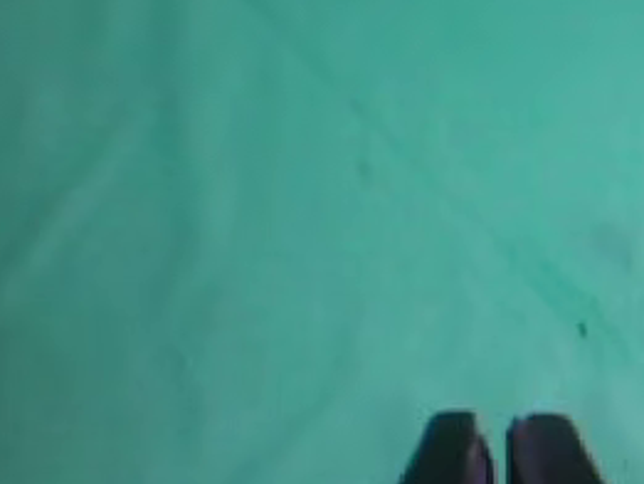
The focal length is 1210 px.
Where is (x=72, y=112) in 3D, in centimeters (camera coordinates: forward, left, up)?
(61.9, 12.1, 6.5)

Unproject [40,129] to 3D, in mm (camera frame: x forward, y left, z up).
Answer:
(617, 136, 56)

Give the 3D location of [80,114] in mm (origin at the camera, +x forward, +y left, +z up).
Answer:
(618, 118, 63)

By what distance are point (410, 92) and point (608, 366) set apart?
169 mm

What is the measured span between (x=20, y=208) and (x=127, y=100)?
7.2cm

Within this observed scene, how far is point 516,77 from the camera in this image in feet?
1.948

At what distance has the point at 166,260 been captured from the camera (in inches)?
22.70

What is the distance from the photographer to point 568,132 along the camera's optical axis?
0.577m

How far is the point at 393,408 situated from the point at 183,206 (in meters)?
0.142

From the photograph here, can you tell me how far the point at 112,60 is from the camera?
24.76 inches

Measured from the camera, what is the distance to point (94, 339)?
1.855ft

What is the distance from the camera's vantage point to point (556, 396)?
525 mm

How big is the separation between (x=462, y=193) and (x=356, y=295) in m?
0.070

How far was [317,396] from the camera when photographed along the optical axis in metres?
0.538

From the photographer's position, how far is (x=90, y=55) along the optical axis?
632 mm

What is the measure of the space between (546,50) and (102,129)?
8.76 inches

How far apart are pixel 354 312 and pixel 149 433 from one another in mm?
100

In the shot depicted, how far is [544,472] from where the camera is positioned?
0.103 m
